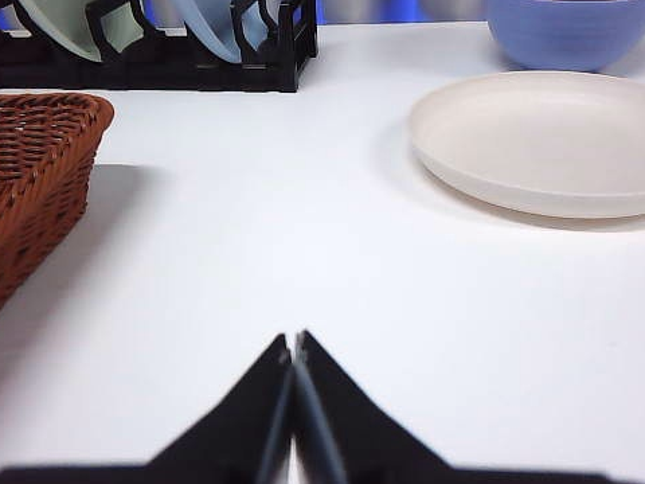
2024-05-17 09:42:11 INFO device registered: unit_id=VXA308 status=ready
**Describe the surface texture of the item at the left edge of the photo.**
Woven, like wicker

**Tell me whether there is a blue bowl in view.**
Yes, at the top right

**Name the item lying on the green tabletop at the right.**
The tabletop is white, not green; a cream plate is on it

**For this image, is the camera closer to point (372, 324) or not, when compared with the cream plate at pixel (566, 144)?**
Yes

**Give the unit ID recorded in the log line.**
VXA308

